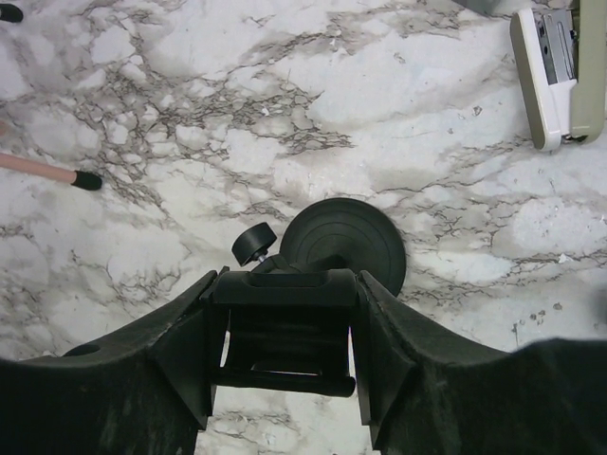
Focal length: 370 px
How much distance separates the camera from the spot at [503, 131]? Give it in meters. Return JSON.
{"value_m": 0.294}

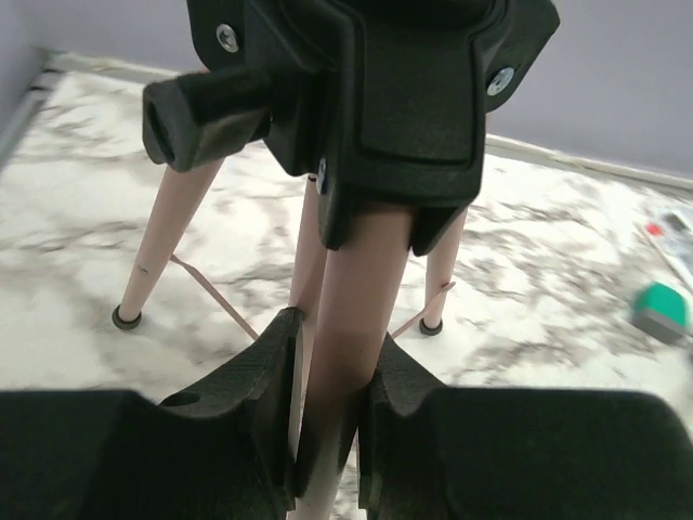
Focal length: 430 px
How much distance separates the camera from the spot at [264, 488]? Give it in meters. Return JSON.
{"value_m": 0.084}

